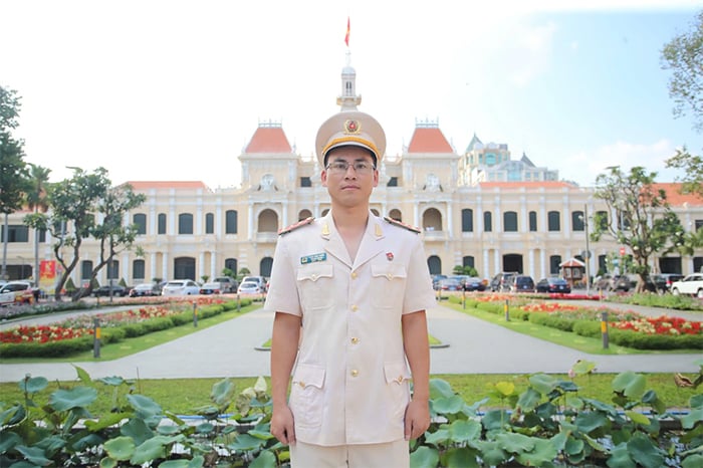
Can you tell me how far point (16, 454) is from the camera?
11.8ft

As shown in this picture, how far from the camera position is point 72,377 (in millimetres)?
7812

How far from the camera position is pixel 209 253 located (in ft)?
153

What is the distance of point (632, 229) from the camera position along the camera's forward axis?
26828mm

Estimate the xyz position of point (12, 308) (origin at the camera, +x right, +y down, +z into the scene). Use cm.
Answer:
(-968, 214, 1476)

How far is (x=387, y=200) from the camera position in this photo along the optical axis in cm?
4697

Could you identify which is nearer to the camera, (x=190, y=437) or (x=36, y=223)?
(x=190, y=437)

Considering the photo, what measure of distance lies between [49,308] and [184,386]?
15717mm

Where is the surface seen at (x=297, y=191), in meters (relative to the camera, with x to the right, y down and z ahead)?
(-4.92, -3.91, 47.34)

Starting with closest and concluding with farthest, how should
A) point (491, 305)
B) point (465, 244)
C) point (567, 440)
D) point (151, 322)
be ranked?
point (567, 440) → point (151, 322) → point (491, 305) → point (465, 244)

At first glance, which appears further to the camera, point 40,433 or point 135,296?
point 135,296

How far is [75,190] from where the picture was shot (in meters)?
23.0

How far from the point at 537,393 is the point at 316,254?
2577 millimetres

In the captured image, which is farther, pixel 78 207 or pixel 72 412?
pixel 78 207

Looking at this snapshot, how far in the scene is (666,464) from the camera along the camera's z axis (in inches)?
149

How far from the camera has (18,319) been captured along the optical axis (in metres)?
16.3

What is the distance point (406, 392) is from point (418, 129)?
51.4 metres

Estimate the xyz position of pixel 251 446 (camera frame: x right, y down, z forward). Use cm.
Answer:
(-68, 145, 353)

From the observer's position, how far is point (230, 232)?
47.5 metres

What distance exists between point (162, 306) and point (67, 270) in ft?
22.3

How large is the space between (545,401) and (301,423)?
3.05 m

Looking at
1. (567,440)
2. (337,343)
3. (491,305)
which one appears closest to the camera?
(337,343)

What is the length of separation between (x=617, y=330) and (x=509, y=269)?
38.2m
